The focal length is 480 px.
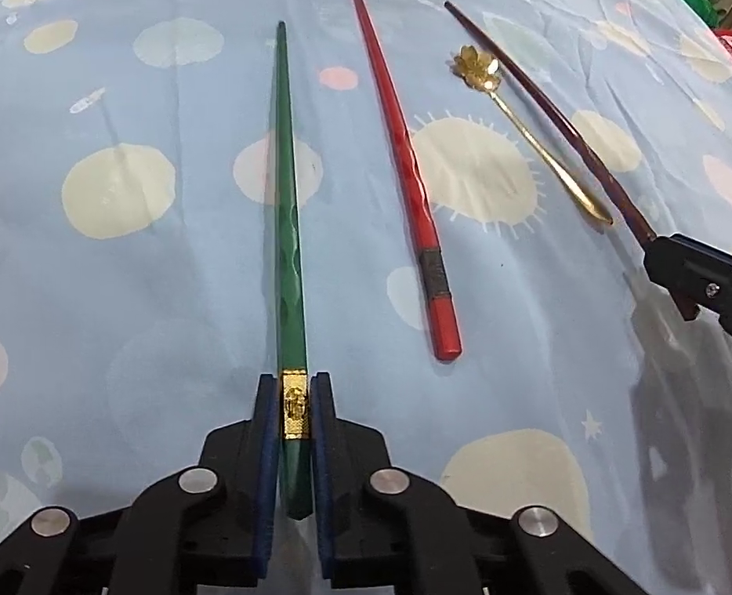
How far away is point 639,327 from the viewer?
0.177m

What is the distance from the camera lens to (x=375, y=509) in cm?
7.5

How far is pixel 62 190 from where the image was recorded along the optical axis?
0.156m

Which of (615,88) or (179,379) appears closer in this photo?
(179,379)

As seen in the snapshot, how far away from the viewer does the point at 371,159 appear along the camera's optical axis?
0.191 m

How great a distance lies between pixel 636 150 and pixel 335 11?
7.54 inches

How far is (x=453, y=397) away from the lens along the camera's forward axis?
0.487 ft

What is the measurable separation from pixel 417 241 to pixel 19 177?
0.531 ft

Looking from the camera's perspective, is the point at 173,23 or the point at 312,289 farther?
the point at 173,23

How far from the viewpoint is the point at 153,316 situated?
14.1cm

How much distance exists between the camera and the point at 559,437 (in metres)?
0.147

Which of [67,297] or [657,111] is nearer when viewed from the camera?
[67,297]

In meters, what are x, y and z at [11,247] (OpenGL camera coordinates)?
(-0.128, 0.016, -0.140)

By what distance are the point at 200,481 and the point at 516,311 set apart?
128 millimetres

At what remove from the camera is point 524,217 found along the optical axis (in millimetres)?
191

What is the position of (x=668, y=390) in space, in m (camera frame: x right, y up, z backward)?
(0.123, -0.039, -0.165)

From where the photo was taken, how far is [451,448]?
0.140 meters

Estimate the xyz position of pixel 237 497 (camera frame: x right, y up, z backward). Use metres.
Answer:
(-0.020, -0.034, -0.074)

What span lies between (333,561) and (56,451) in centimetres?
9.6

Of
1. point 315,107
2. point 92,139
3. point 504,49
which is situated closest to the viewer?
point 92,139

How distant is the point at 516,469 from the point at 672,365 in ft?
0.295

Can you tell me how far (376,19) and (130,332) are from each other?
22.0cm

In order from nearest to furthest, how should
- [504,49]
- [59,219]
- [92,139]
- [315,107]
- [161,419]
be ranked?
[161,419], [59,219], [92,139], [315,107], [504,49]
